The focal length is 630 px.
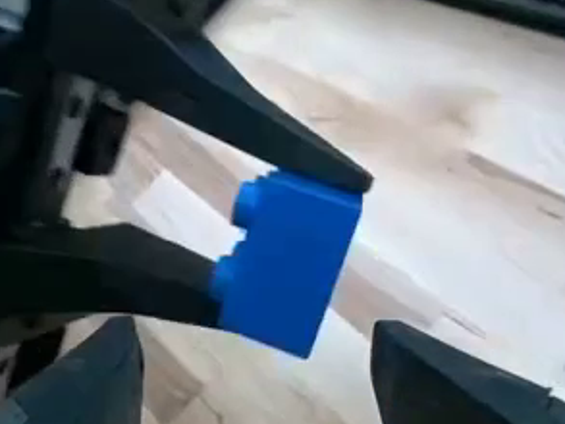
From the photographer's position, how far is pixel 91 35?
13.7 cm

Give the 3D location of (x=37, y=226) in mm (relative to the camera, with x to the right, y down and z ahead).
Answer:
(-67, 4, 165)

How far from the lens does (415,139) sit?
17.03 inches

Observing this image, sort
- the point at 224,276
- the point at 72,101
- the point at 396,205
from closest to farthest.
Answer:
the point at 224,276 → the point at 72,101 → the point at 396,205

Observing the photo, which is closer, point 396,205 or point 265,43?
point 396,205

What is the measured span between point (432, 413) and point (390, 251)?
1.021 ft

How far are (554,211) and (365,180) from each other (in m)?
0.263

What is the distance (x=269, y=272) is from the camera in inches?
4.87

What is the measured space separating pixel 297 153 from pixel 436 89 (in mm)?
332

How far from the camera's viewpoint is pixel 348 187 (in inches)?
5.37

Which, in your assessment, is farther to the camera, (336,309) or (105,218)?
(105,218)

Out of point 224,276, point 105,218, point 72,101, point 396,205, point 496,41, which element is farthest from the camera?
point 105,218

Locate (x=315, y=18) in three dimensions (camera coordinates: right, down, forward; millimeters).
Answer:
(26, -164, 545)

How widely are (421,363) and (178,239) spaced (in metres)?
0.402

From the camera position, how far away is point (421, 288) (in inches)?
14.72

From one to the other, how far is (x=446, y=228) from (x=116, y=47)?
28.7cm

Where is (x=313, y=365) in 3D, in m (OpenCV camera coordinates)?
(0.018, 0.092, 0.377)

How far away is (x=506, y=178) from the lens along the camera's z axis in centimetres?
38.9

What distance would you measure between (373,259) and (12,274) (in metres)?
0.278

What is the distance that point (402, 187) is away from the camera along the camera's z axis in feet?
1.366

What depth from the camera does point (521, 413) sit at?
0.073 metres

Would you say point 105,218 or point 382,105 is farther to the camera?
point 105,218

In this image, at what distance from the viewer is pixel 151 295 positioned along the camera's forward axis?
14.8cm
